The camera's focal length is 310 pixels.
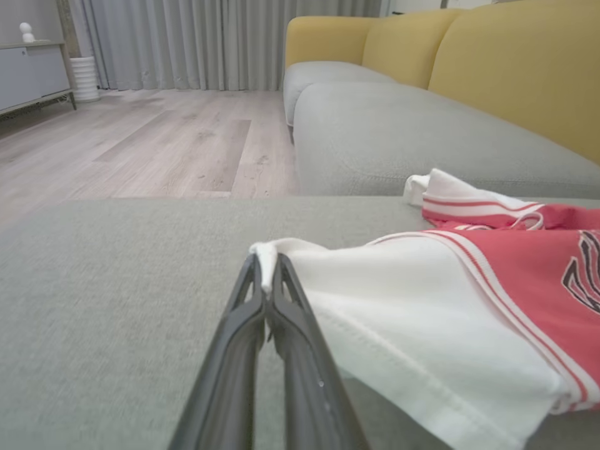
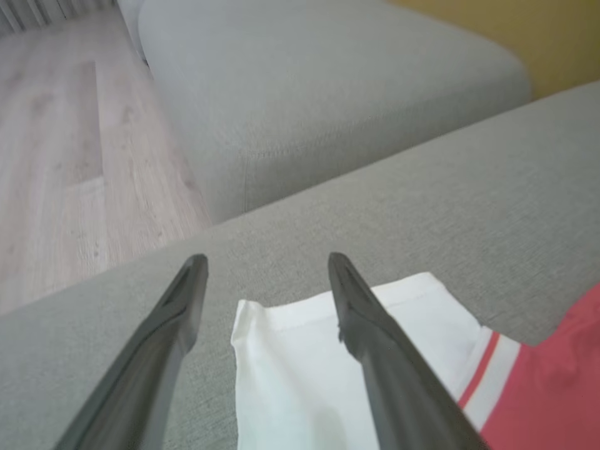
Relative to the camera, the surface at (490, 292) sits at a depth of 19.8 centimetres.
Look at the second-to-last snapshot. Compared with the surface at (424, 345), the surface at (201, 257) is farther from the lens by 12.9 centimetres.
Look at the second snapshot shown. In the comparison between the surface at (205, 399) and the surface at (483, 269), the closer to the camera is the surface at (205, 399).
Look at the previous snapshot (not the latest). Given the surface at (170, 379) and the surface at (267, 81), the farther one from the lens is the surface at (267, 81).
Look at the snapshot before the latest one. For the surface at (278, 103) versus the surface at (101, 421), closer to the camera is the surface at (101, 421).
